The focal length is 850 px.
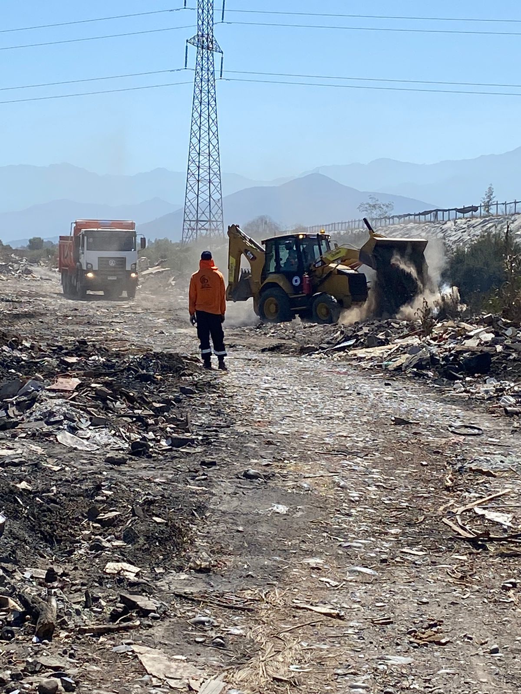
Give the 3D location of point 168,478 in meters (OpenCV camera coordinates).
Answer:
(-0.72, 1.03, 6.67)

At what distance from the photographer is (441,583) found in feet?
15.6

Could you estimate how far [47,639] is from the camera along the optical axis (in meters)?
3.86

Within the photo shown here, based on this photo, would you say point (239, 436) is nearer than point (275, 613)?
No

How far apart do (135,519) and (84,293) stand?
26.3 meters

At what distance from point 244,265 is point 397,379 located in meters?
9.21

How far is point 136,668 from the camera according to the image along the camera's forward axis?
3.69 m

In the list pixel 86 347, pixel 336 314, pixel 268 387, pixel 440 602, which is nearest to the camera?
pixel 440 602

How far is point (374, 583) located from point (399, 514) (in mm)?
1300

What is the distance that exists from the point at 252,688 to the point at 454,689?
84cm

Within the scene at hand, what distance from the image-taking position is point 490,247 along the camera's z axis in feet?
72.6

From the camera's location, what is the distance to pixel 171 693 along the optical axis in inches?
138

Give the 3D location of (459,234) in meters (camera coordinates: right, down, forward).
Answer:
(9.52, -5.38, 40.81)

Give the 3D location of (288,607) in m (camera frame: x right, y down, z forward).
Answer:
(0.14, 1.35, 4.41)

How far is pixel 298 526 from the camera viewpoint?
18.7 ft

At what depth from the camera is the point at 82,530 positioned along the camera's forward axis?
17.5 ft

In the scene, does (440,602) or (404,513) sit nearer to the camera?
(440,602)

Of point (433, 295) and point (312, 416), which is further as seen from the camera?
point (433, 295)

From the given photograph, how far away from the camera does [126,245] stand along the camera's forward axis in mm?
30375

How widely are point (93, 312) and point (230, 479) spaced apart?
58.3 ft

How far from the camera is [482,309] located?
1697 cm

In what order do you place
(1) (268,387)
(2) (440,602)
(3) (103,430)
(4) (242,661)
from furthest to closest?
(1) (268,387) → (3) (103,430) → (2) (440,602) → (4) (242,661)

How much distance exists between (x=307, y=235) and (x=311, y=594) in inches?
607
